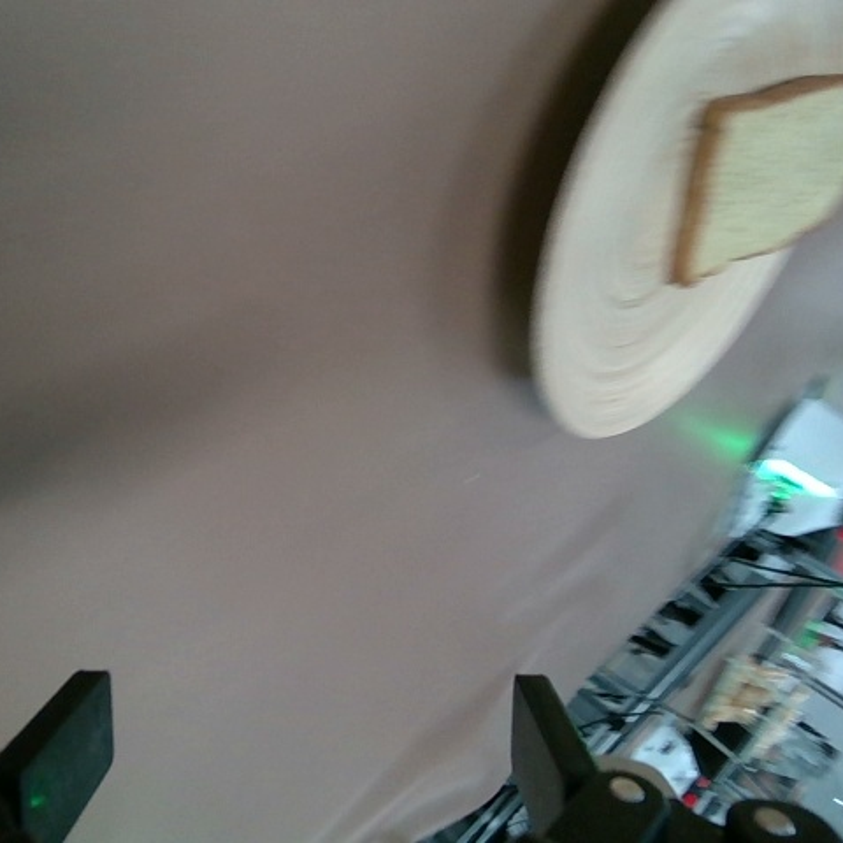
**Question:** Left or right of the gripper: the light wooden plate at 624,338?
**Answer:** right

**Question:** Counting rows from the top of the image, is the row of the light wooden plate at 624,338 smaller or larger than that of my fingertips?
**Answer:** smaller

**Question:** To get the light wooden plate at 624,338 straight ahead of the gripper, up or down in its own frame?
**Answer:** up

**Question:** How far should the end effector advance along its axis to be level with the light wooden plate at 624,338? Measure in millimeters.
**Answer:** 294 millimeters

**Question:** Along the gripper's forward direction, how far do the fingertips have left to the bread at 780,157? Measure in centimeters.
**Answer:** 26.9 centimeters

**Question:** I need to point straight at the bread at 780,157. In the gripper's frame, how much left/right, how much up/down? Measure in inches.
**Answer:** right by 10.6 inches, up by 8.1 inches

